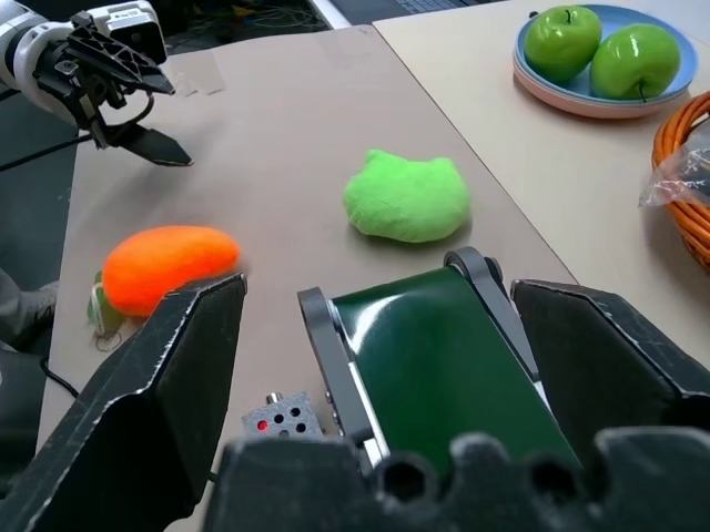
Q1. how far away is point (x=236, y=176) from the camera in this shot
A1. 419 millimetres.

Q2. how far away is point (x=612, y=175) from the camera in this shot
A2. 422 millimetres.

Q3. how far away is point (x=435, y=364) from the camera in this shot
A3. 236 millimetres.

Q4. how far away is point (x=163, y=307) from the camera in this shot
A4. 72 millimetres.

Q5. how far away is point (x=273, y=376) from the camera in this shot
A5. 291 millimetres.

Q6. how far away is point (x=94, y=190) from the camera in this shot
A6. 406 millimetres.

